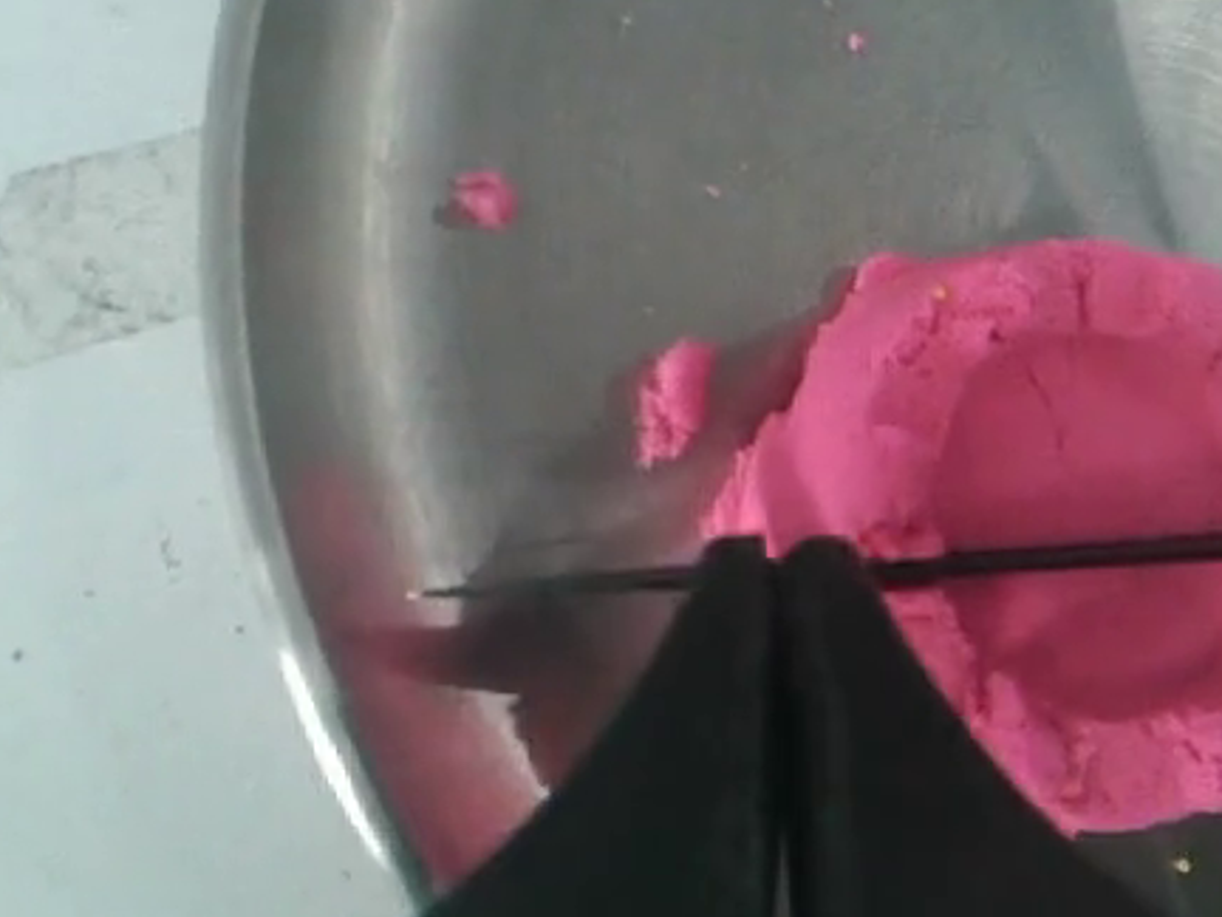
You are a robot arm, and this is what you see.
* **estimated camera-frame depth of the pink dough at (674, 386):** 7 in
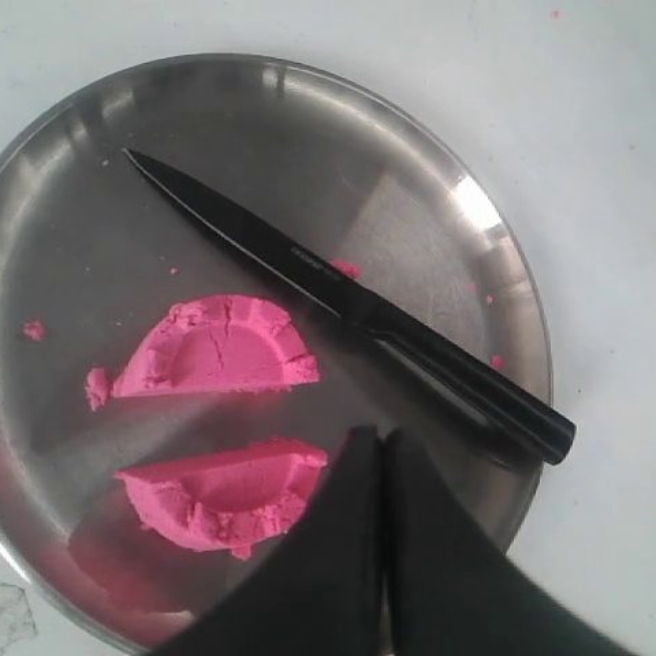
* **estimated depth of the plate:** 10 in
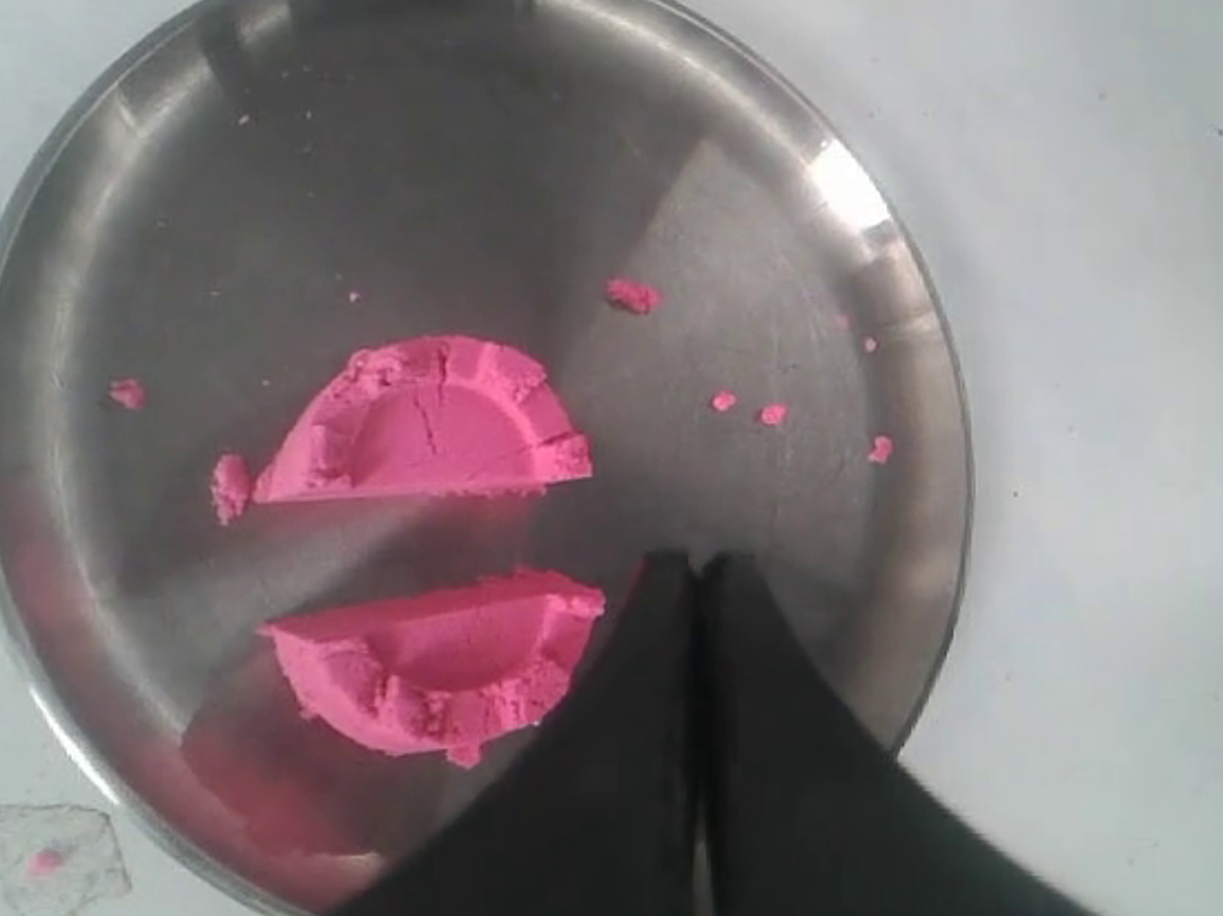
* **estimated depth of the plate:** 12 in
